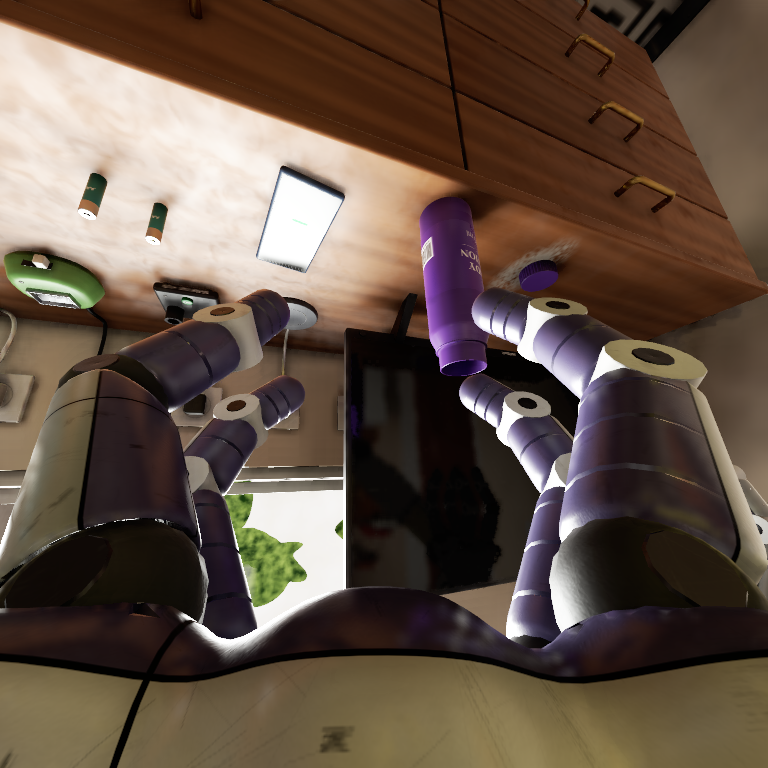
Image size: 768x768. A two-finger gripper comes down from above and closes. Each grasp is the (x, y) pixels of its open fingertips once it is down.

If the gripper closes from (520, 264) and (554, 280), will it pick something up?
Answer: Yes

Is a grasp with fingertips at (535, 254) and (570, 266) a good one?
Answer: No

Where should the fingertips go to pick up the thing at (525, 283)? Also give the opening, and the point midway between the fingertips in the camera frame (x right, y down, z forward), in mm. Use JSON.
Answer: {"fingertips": [[512, 281], [564, 263]], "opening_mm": 75, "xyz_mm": [244, -176, 491]}

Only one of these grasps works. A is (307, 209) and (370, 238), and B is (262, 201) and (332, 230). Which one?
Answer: B

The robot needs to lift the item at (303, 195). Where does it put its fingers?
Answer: [[258, 212], [329, 239]]

